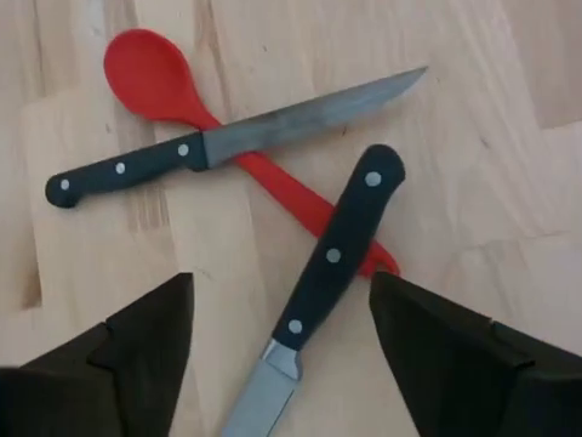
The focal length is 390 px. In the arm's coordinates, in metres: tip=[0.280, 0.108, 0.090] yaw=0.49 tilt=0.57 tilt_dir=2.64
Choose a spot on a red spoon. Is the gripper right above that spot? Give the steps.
Red spoon: pixel (150, 73)
Spot straight below the gripper: (317, 277)
Gap right in the image ~ -0.093 m
Gap up in the image ~ 0.114 m
Image right, in the arm's axes = (cos(yaw), sin(yaw)) = (cos(0.49), sin(0.49)) = (0.882, 0.471)
Image up, in the arm's axes = (-sin(yaw), cos(yaw)) = (-0.471, 0.882)
Move = gap right * image right + gap up * image up = -0.093 * (0.882, 0.471) + 0.114 * (-0.471, 0.882) = (-0.136, 0.057) m
Goal = tip + move = (0.280, 0.108) + (-0.136, 0.057) = (0.144, 0.165) m
Length of the move = sqrt((-0.136)**2 + 0.057**2) = 0.147 m
Lined up (within 0.02 m)? 0.147 >= 0.02, so no
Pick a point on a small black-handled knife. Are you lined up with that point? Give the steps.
Small black-handled knife: pixel (337, 257)
Spot straight below the gripper: (317, 277)
Gap right in the image ~ 0.009 m
Gap up in the image ~ 0.009 m
Image right, in the arm's axes = (cos(yaw), sin(yaw)) = (cos(0.49), sin(0.49)) = (0.882, 0.471)
Image up, in the arm's axes = (-sin(yaw), cos(yaw)) = (-0.471, 0.882)
Move = gap right * image right + gap up * image up = 0.009 * (0.882, 0.471) + 0.009 * (-0.471, 0.882) = (0.004, 0.012) m
Goal = tip + move = (0.280, 0.108) + (0.004, 0.012) = (0.284, 0.120) m
Length of the move = sqrt(0.004**2 + 0.012**2) = 0.013 m
Lined up (within 0.02 m)? 0.013 < 0.02, so yes
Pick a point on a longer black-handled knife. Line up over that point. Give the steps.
Longer black-handled knife: pixel (218, 143)
Spot straight below the gripper: (317, 277)
Gap right in the image ~ -0.050 m
Gap up in the image ~ 0.068 m
Image right, in the arm's axes = (cos(yaw), sin(yaw)) = (cos(0.49), sin(0.49)) = (0.882, 0.471)
Image up, in the arm's axes = (-sin(yaw), cos(yaw)) = (-0.471, 0.882)
Move = gap right * image right + gap up * image up = -0.050 * (0.882, 0.471) + 0.068 * (-0.471, 0.882) = (-0.076, 0.036) m
Goal = tip + move = (0.280, 0.108) + (-0.076, 0.036) = (0.204, 0.144) m
Length of the move = sqrt((-0.076)**2 + 0.036**2) = 0.084 m
Lined up before moving (within 0.02 m)? 0.084 >= 0.02, so no
